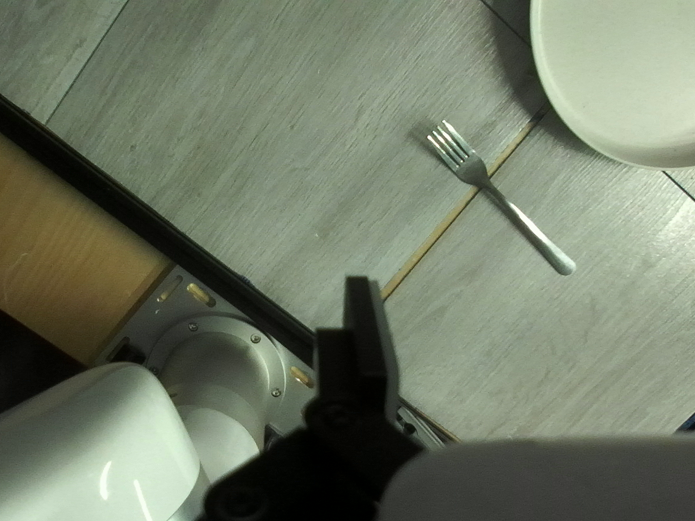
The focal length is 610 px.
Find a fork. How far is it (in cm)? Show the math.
Location: (456, 151)
Endpoints: (434, 129), (570, 274)
Apparent span = √((570 − 434)² + (274 − 129)²) = 199 px
Real span ≈ 17.7 cm
Distance from the camera = focal length × real span / apparent span = 610 × 17.7 / 199 = 54.3 cm
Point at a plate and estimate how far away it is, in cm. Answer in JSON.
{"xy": [678, 77], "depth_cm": 49.4}
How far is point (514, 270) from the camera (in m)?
0.541
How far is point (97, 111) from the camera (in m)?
0.496
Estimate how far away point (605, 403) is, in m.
0.578
